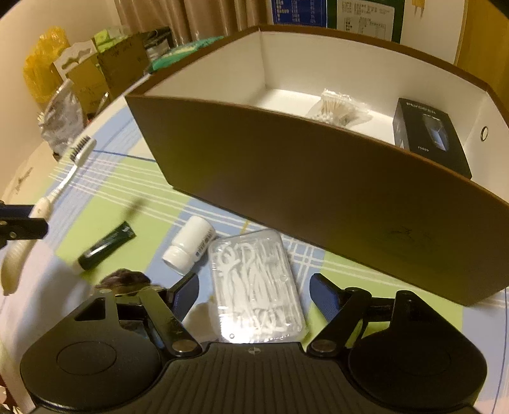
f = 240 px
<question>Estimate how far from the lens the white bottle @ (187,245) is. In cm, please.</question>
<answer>18.7</answer>
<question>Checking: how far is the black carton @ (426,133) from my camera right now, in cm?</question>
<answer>20.0</answer>
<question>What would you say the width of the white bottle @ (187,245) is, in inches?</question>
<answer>1.1</answer>
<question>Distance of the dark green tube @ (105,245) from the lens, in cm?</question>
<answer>21.1</answer>
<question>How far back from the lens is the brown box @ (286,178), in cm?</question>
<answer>14.6</answer>
